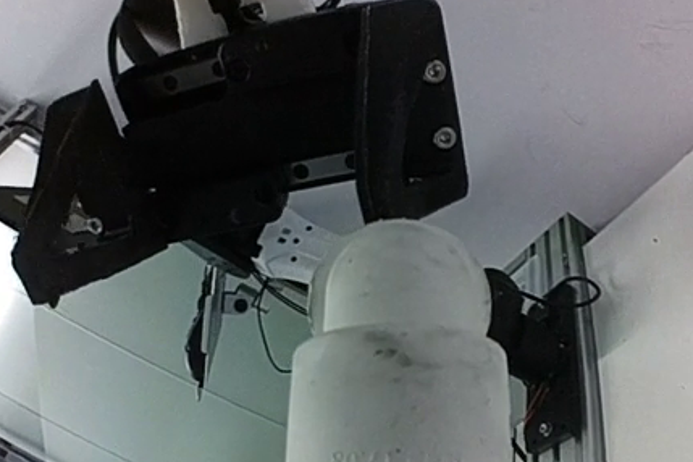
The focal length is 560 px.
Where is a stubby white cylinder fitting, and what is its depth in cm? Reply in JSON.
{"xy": [399, 388], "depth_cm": 7.8}
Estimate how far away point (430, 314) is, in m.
0.09
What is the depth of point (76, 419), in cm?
233.5
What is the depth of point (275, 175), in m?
0.18
